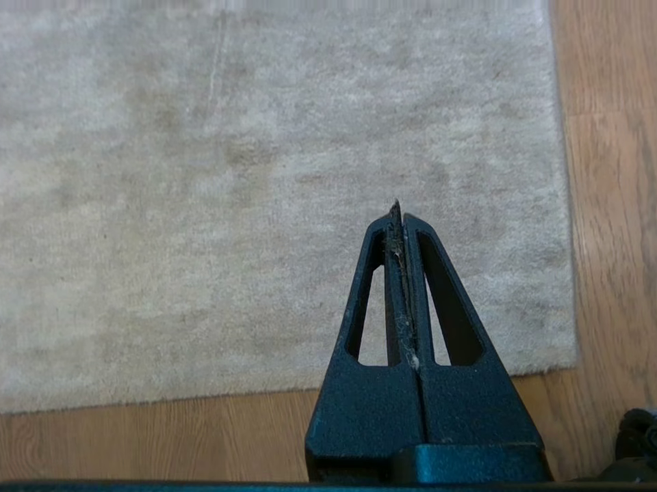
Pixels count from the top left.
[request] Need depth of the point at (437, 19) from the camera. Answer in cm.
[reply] Approximately 61 centimetres.
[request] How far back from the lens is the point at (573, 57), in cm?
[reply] Approximately 59 centimetres.
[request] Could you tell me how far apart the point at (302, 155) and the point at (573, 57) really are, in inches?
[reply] Approximately 16 inches.
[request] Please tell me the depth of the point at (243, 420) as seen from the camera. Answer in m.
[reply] Approximately 0.63 metres.
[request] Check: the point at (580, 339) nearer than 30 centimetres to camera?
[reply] No.
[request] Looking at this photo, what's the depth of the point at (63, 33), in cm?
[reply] Approximately 66 centimetres.
